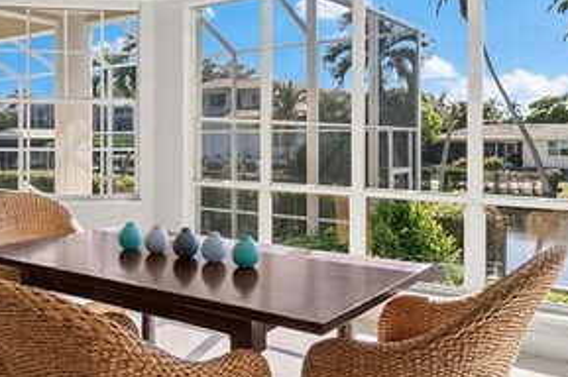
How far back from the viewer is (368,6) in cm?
395

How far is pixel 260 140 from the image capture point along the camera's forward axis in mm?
4544

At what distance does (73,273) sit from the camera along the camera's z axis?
2.13 metres

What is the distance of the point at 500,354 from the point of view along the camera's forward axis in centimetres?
166

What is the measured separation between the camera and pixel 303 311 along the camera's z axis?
175 cm

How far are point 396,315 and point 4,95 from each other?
12.9 ft

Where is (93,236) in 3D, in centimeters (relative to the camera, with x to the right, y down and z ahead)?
(-93, 23, 288)

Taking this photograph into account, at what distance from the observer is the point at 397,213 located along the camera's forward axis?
400 centimetres

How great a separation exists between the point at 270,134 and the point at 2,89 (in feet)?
7.41

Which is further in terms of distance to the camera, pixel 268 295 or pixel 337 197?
pixel 337 197

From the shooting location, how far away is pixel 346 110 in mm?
4125

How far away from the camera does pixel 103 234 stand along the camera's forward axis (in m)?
2.96

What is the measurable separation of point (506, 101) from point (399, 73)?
69cm

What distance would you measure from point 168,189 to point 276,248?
7.97 ft

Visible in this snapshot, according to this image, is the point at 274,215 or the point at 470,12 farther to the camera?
the point at 274,215

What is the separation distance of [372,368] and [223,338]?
7.02 feet

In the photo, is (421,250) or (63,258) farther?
(421,250)

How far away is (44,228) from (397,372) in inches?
89.4

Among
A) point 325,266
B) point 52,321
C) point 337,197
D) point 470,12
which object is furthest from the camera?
point 337,197

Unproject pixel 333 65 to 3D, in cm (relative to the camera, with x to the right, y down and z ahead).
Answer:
(34, -87, 417)

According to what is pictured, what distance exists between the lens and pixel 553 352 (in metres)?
3.45

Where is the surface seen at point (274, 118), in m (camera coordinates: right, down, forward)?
(-0.08, -0.54, 4.50)

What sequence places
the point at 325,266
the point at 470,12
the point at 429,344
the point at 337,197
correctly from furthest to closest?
the point at 337,197 → the point at 470,12 → the point at 325,266 → the point at 429,344
